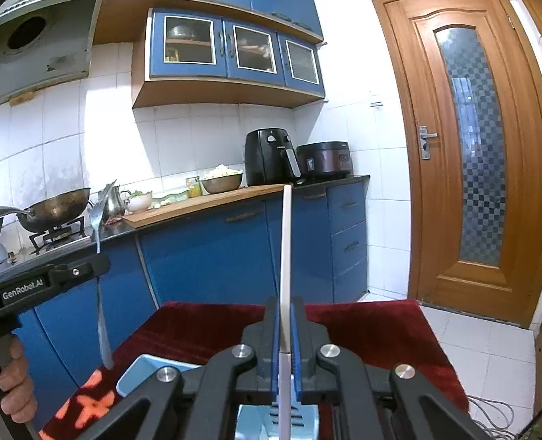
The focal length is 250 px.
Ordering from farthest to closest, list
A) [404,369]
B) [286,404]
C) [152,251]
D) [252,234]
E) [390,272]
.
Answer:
[390,272]
[252,234]
[152,251]
[286,404]
[404,369]

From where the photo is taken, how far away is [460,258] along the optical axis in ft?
3.332

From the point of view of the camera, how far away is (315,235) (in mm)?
1098

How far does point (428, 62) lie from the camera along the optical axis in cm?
88.4

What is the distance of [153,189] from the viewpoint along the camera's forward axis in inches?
42.49

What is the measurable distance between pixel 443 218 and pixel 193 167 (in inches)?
52.81

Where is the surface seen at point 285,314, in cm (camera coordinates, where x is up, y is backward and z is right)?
(-4.5, -10.9, 0.7)

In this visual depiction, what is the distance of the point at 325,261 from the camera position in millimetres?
1159

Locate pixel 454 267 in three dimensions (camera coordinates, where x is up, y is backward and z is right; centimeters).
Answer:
(-23.8, -103.9, 100.2)

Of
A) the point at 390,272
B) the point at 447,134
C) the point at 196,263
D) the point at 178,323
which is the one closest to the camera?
the point at 178,323

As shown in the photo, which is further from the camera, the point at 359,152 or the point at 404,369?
the point at 359,152

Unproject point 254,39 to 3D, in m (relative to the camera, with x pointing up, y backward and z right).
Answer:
(0.955, -1.026, -0.099)

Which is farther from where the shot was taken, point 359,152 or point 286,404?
point 359,152

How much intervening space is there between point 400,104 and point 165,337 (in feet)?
4.647

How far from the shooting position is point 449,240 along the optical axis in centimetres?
104.8

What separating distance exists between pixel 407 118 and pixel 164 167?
127.6cm

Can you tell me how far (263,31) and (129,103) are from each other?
0.788m

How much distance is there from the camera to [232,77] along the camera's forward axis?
0.969 metres

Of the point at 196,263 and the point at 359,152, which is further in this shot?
the point at 359,152

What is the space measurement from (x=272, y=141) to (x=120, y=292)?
0.907 metres

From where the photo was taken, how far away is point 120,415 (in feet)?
0.137

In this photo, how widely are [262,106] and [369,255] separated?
1185 millimetres

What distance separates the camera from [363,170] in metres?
1.373
